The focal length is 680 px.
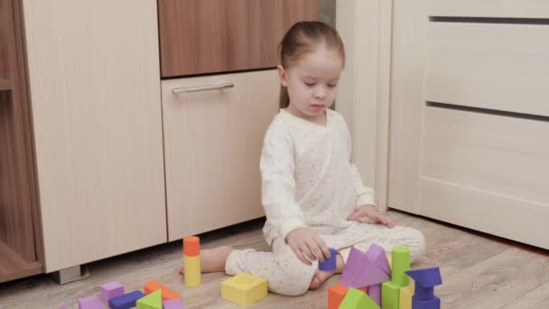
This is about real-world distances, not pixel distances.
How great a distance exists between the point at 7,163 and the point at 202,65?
47 centimetres

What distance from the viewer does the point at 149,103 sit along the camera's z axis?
147 cm

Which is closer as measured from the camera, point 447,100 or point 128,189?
point 128,189

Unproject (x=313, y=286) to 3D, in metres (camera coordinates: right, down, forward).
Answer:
(0.08, 0.27, 1.41)

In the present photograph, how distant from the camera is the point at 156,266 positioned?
1.54 meters

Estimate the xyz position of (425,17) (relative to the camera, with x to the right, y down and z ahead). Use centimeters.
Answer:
(39, -35, 176)

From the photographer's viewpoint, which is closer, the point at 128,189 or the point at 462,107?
the point at 128,189

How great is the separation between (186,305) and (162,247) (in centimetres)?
35

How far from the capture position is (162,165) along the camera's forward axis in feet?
4.99

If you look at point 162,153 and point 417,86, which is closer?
point 162,153

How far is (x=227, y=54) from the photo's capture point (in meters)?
1.58

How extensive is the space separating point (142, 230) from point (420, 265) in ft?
2.07

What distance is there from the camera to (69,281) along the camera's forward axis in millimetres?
1449

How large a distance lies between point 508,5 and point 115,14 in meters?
0.89

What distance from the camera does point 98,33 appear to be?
1.37 meters

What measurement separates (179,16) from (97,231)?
19.4 inches

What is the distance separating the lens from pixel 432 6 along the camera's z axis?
1739mm

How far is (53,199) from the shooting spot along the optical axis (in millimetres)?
1362

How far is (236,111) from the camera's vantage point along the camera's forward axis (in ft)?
5.34

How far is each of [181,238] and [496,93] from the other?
2.71ft

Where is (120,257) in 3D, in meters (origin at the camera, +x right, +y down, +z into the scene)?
(-0.36, 0.24, 1.59)
